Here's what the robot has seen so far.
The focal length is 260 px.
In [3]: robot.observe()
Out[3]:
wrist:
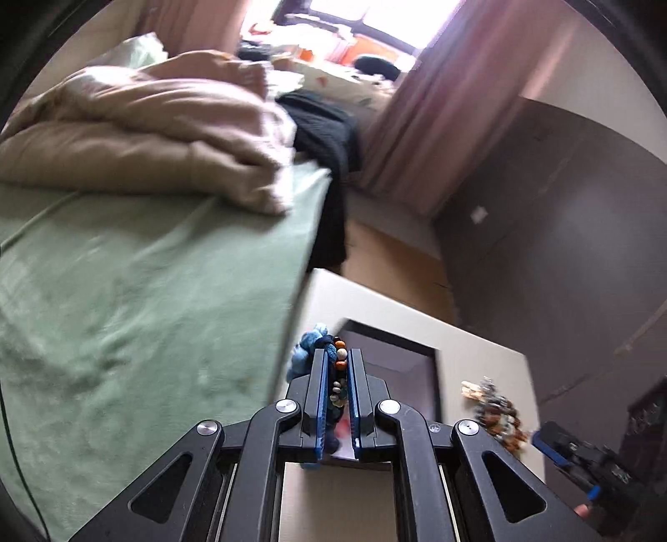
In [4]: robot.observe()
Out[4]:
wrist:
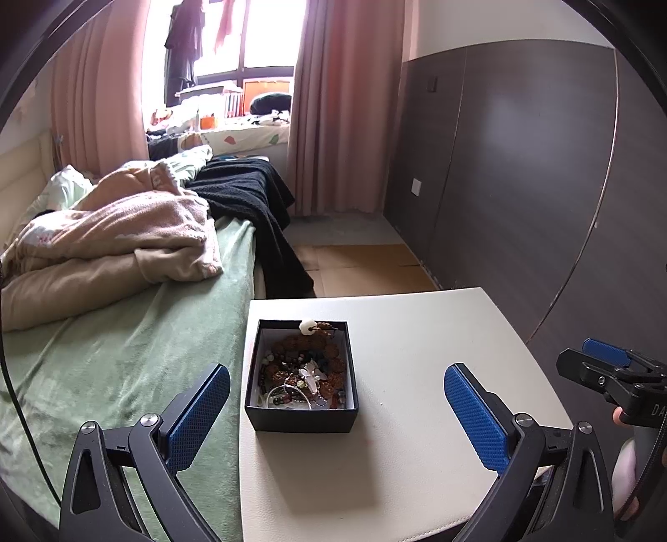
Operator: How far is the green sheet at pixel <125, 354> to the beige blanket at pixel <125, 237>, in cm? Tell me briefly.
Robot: They're about 24.0 centimeters apart.
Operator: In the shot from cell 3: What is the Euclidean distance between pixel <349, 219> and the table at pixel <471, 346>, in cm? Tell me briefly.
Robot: It's about 106.7 centimeters.
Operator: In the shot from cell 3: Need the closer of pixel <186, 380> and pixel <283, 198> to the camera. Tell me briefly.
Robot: Looks like pixel <186, 380>.
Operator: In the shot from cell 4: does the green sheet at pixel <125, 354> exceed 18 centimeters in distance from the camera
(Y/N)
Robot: Y.
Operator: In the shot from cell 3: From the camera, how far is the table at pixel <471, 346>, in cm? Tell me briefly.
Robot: Estimated at 35.8 centimeters.
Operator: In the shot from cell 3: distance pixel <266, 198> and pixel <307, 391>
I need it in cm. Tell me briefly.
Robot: roughly 31.1 centimeters
